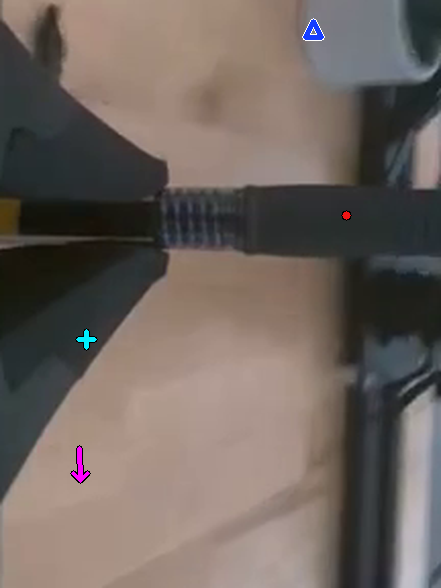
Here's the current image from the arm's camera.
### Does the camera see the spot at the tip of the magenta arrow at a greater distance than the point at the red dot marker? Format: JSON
{"value": true}

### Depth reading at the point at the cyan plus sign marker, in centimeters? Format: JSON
{"value_cm": 8.0}

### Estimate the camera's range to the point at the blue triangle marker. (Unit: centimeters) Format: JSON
{"value_cm": 44.1}

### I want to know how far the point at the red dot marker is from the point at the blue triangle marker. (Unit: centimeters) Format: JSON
{"value_cm": 39.4}

